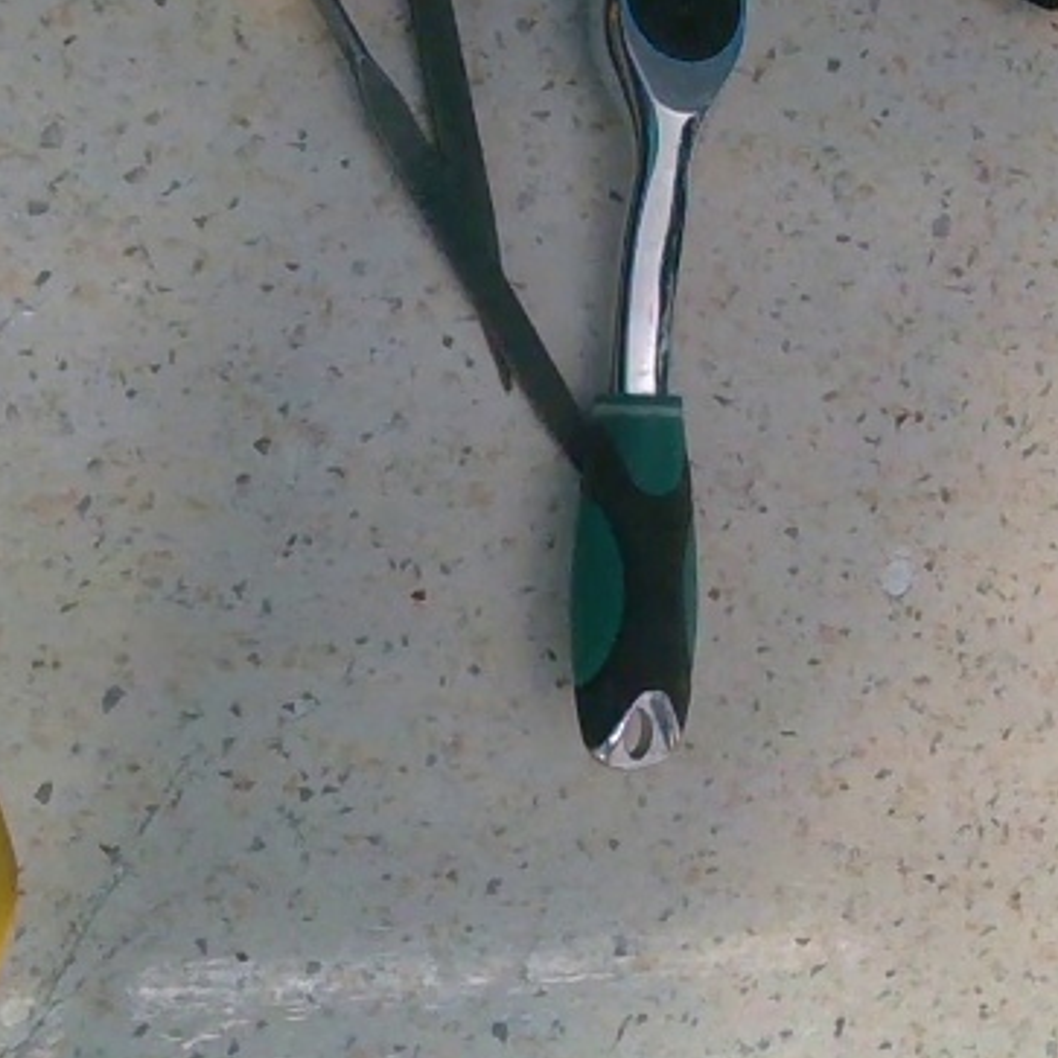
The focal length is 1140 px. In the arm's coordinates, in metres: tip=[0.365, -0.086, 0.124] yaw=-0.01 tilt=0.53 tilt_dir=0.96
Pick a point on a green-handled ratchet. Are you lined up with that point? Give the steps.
Green-handled ratchet: at (636, 578)
Going straight down, the gripper lands at: (373, 597)
Gap right in the picture ≈ 0.042 m
Gap up in the picture ≈ 0.004 m
Picture right, in the arm's axes = (cos(yaw), sin(yaw)) = (cos(-0.01), sin(-0.01)) = (1.000, -0.010)
Picture up, in the arm's axes = (-sin(yaw), cos(yaw)) = (0.010, 1.000)
Move = gap right * picture right + gap up * picture up = 0.042 * (1.000, -0.010) + 0.004 * (0.010, 1.000) = (0.042, 0.004) m
Target = tip + move = (0.365, -0.086) + (0.042, 0.004) = (0.407, -0.082) m
Length of the move = sqrt(0.042^2 + 0.004^2) = 0.042 m
Lined up (within 0.02 m)? 0.042 >= 0.02, so no
